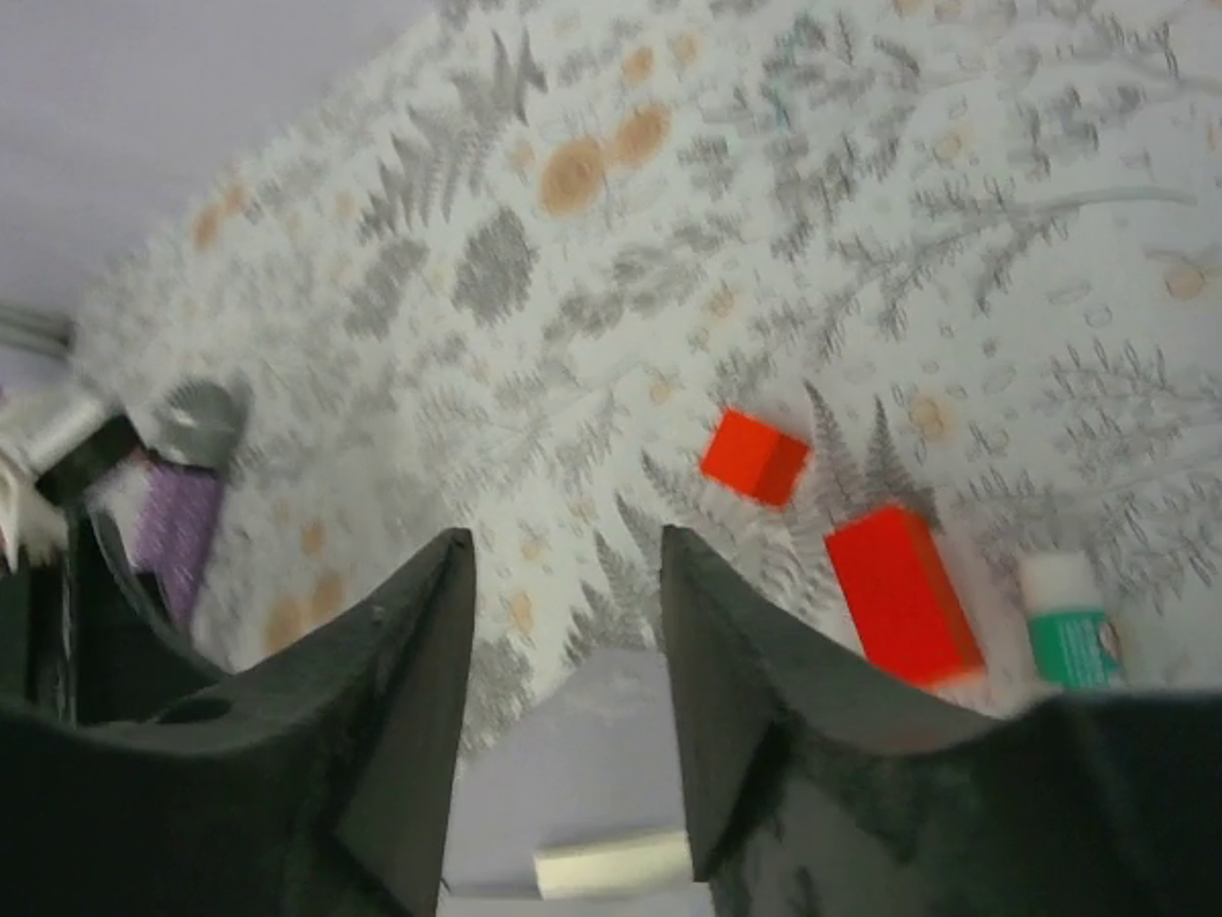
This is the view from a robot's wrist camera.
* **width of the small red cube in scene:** 3.2 cm
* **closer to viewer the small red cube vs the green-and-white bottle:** The green-and-white bottle
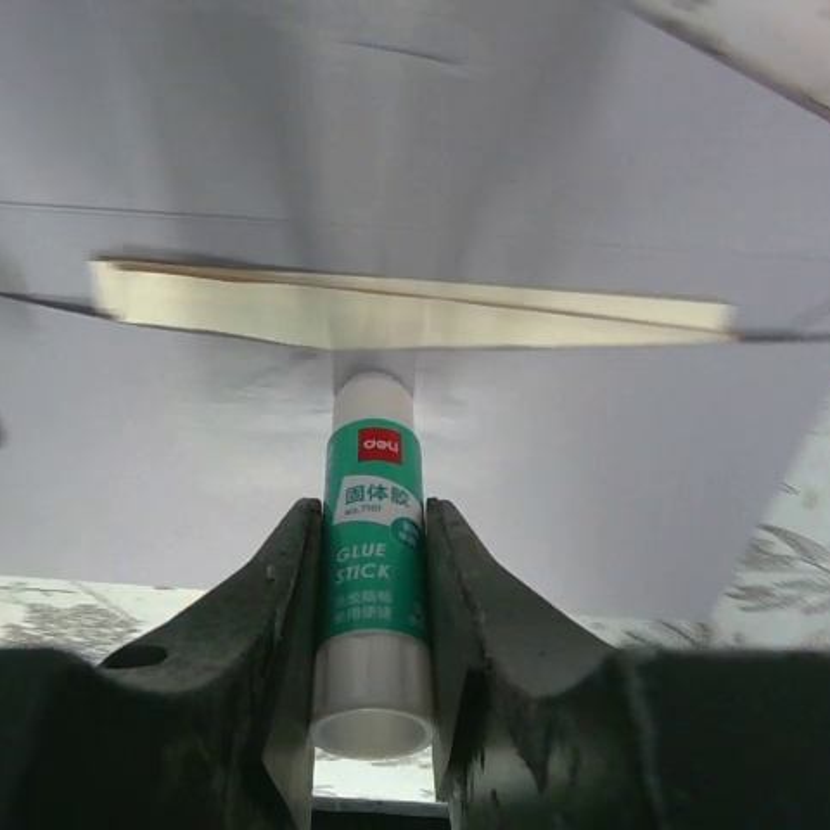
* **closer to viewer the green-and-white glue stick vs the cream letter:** The green-and-white glue stick
